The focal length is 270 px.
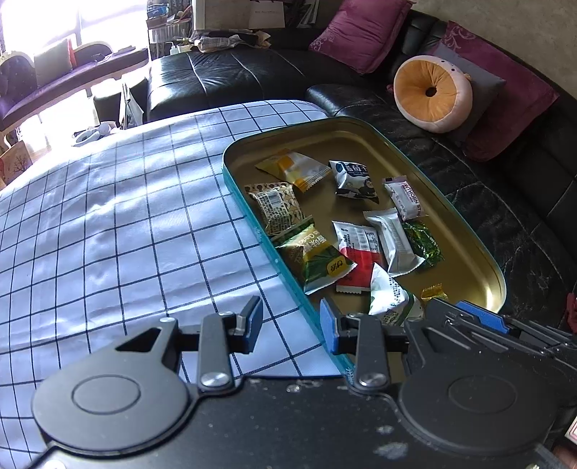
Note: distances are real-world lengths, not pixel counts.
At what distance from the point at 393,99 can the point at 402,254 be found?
3.775ft

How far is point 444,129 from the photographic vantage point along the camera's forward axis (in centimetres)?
83.3

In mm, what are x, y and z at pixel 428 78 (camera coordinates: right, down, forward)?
(520, -628, 843)

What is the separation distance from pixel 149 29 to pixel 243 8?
31.01 inches

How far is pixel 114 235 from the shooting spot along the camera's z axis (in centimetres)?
22.7

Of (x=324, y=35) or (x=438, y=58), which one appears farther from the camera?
(x=324, y=35)

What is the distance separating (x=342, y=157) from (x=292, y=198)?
0.116 metres

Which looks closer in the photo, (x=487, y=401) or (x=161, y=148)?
(x=487, y=401)

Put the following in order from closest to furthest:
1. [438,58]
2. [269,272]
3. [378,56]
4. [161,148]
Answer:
[269,272] < [161,148] < [438,58] < [378,56]

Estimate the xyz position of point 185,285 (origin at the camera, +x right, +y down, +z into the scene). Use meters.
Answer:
(-0.094, 0.041, 0.211)

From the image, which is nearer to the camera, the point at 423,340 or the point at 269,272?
the point at 423,340

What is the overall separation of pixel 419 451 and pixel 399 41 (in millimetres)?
1772

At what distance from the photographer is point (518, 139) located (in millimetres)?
783

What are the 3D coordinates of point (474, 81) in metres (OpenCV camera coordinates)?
(0.667, -0.584, 0.722)

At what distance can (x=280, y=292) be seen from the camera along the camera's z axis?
21.9cm

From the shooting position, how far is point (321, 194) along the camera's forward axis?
28.8 cm

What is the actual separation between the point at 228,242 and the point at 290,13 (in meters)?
2.252

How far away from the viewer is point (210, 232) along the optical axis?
0.245 m

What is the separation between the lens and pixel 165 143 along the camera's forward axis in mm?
311

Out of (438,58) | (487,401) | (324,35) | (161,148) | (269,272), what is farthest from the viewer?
(324,35)

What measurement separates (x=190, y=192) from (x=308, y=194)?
0.128m

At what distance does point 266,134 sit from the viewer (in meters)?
0.293

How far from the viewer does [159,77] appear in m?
1.143
